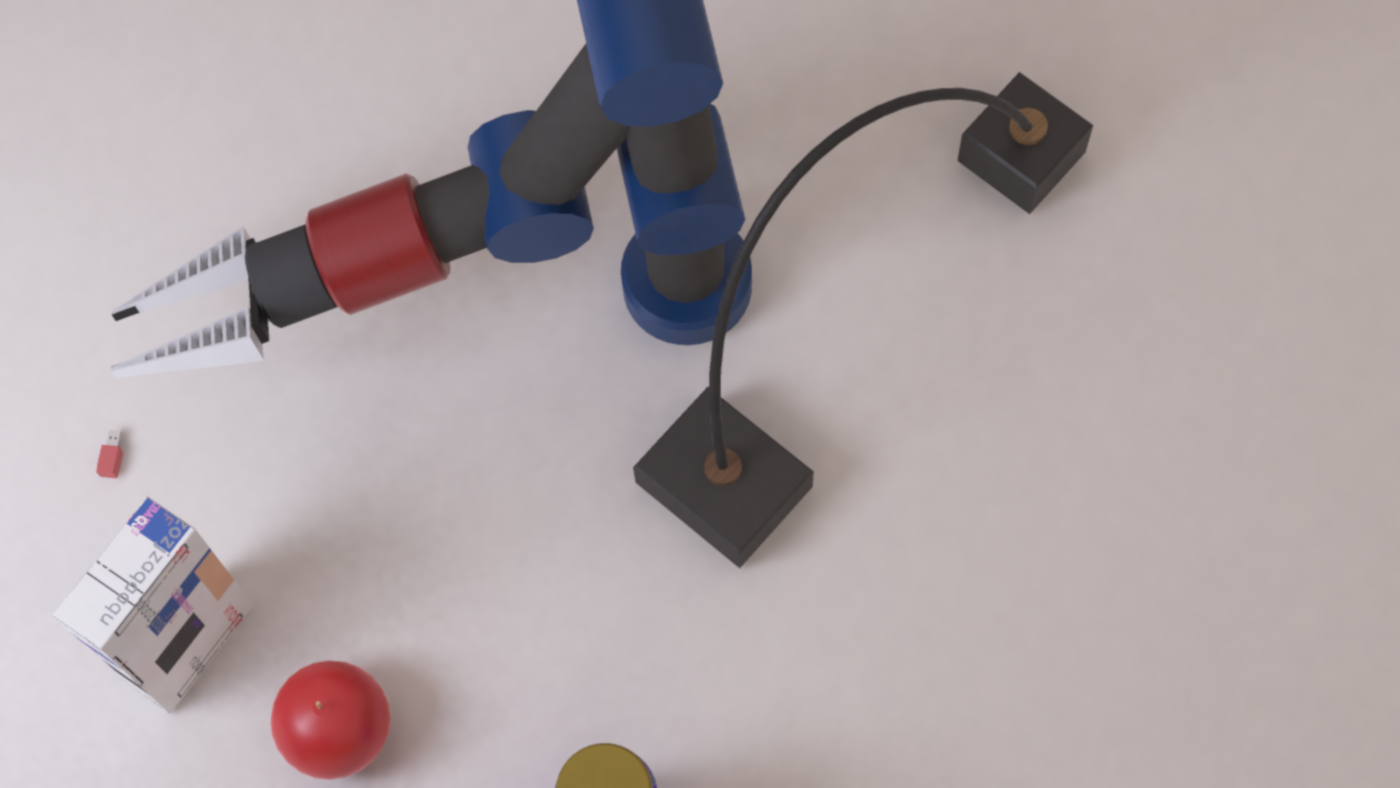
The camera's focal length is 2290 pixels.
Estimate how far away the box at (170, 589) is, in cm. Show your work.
Real size ≈ 9.4 cm
Edges: (109, 667), (206, 545)
Size in the image = √((206 − 109)² + (667 − 545)²) = 156 px
Depth = focal length × real size / size in the image = 2290 × 9.4 / 156 = 138.0 cm
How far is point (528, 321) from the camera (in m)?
1.621
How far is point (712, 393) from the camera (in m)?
1.450
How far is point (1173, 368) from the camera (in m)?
1.596
